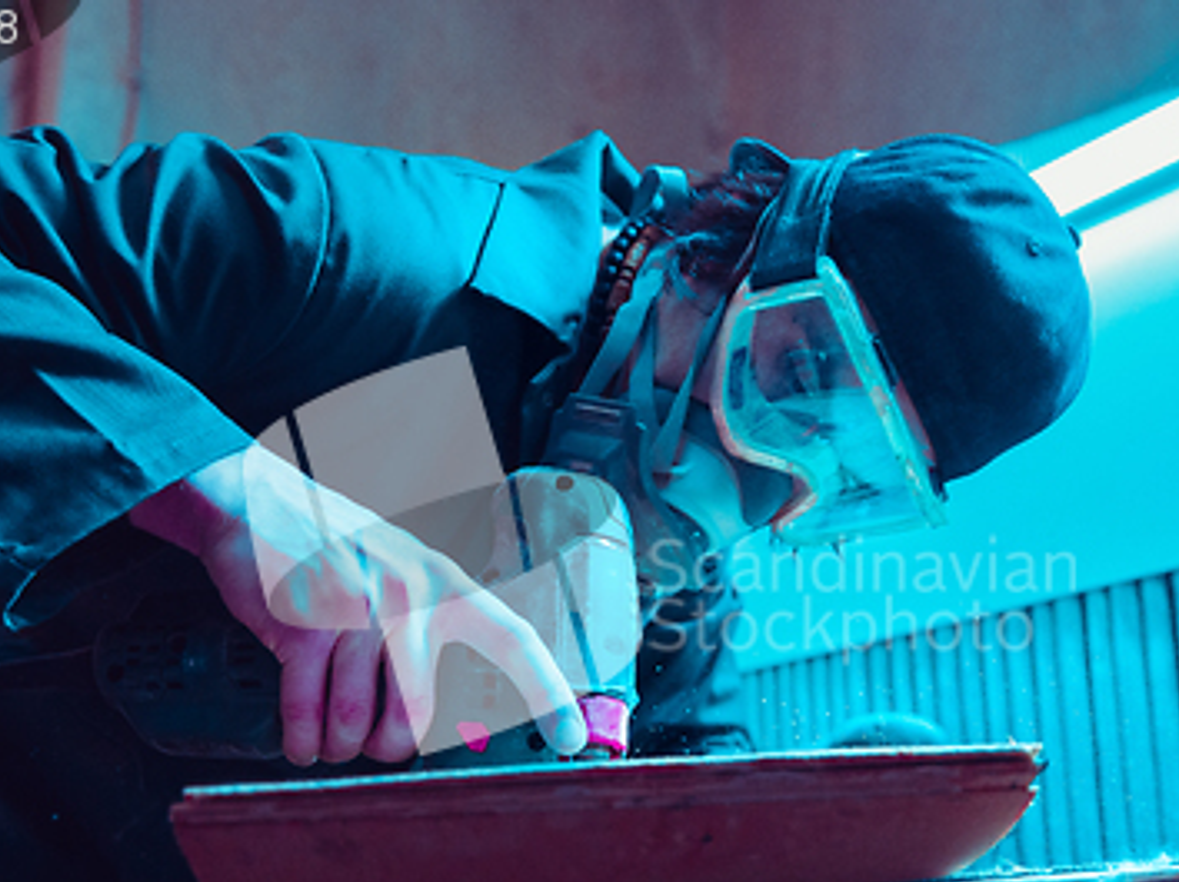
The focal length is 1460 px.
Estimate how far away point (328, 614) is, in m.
0.643
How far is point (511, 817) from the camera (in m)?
0.518
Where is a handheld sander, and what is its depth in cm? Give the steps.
Position in the image: (474, 700)
Edge pixels: (108, 700), (634, 600)
Size in pixels = sqrt((634 - 108)^2 + (700 - 600)^2) = 535 px
Actual size: about 25.6 cm
Distance from the camera = focal length * actual size / size in pixels = 1460 * 25.6 / 535 = 69.9 cm
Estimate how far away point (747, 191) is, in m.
0.946
